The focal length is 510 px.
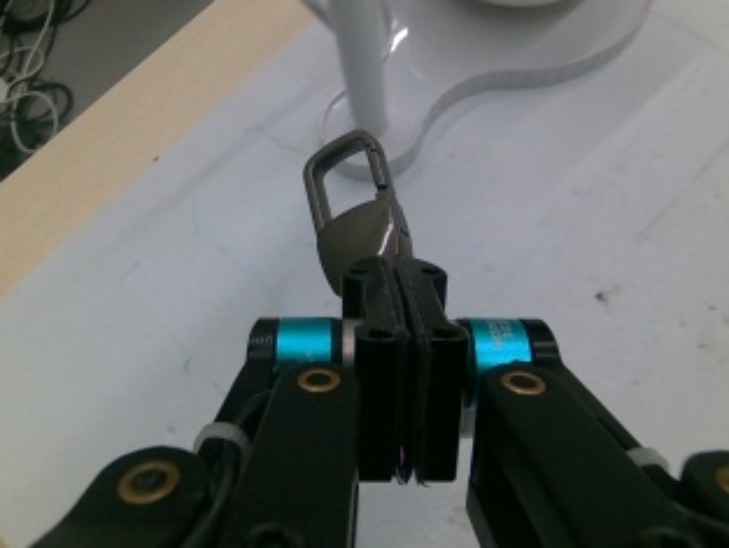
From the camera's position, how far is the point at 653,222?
271 millimetres

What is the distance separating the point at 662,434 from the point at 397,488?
0.406 feet

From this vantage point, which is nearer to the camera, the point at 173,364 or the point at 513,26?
the point at 173,364

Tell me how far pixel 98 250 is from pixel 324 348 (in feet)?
0.83

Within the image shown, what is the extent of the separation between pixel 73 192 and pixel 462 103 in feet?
0.85

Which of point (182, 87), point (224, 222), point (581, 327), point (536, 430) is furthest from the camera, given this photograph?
point (182, 87)

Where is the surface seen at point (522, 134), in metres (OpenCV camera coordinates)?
(0.090, -0.080, 0.294)

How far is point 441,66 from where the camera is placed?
0.30m

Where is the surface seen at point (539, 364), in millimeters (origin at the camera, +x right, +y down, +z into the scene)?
(29, 15, 85)

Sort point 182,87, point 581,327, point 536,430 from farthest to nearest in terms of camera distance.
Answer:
point 182,87, point 581,327, point 536,430

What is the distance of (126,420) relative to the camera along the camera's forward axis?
10.02 inches

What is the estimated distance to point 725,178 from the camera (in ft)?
0.91

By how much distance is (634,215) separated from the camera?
0.896ft

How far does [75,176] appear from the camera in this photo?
330 millimetres

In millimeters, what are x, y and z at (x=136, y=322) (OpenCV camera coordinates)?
(-127, 27, 273)

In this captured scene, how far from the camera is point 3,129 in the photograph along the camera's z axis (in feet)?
3.69

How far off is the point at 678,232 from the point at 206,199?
259 millimetres

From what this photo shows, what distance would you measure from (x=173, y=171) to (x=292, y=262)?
100mm

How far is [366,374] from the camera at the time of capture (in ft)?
0.27

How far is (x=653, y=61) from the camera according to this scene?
30.5 cm

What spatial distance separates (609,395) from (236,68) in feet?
0.98

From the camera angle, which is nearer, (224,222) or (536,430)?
(536,430)

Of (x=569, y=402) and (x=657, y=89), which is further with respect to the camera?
(x=657, y=89)
